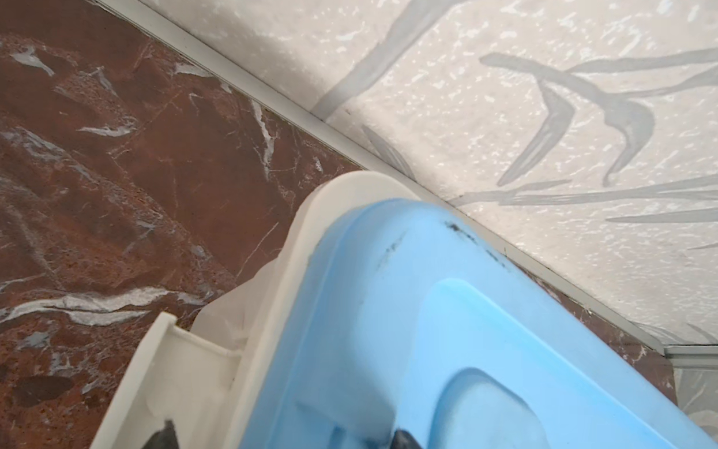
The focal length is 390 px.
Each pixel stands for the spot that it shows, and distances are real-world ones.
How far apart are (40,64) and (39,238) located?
0.352 ft

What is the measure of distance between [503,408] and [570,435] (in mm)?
41

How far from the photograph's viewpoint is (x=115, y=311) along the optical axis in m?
0.216

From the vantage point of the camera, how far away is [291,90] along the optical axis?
1.204 feet

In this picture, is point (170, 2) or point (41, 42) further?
point (170, 2)

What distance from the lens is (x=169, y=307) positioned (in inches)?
9.38

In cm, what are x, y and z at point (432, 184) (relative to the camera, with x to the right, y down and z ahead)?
(8.0, -4.3, 47.6)

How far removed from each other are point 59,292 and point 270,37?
0.793 feet

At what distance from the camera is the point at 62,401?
188mm

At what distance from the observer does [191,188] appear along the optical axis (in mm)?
267

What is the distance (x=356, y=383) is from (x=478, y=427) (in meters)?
0.059

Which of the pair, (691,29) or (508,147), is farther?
(508,147)

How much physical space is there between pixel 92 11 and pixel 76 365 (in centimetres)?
22.6

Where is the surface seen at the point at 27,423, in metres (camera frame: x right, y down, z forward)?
(-0.176, 0.100, 0.175)

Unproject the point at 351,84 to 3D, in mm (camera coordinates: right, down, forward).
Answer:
(-10, -118, 358)

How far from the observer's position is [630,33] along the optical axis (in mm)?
308

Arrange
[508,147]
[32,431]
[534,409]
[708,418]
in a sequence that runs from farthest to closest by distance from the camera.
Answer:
1. [708,418]
2. [508,147]
3. [32,431]
4. [534,409]

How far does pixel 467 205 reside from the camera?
507 mm

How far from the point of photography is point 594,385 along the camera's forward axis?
0.580 feet

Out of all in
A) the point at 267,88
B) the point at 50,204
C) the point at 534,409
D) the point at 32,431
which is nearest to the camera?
the point at 534,409

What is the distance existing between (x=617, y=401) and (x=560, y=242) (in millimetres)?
408

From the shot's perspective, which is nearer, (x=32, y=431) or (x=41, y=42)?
(x=32, y=431)

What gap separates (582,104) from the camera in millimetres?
364
